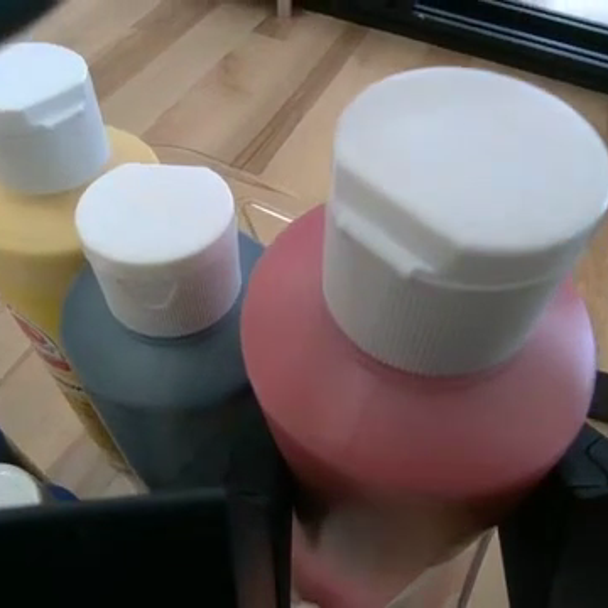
Input: If the arm must stay on the far side of the pink bottle located at (421, 347) from the white plastic cap located at (154, 217), which side of the pink bottle located at (421, 347) should it be on, right or left?
Output: right
Input: To swap the white plastic cap located at (154, 217) and the yellow bottle located at (22, 95), which way should someone at the camera slide the yellow bottle located at (22, 95), right or left?
Output: right
Input: Suppose the photo fades out column by column, beginning on the right. Is the pink bottle located at (421, 347) gone before the middle of the picture?
Output: yes
Input: Adding atmospheric haze in post, where far objects fade toward gray, which of the white plastic cap located at (154, 217) or the pink bottle located at (421, 347) would keep more of its original color?
Output: the pink bottle
Input: Drag the yellow bottle located at (22, 95) horizontally toward the nearest side edge of the frame. Which of its sides is at the back, right or left?
Output: right
Input: Taking the top-left corner as the origin, which would have the maximum y pixel coordinate, the pink bottle located at (421, 347) or the white plastic cap located at (154, 217)?
Output: the pink bottle
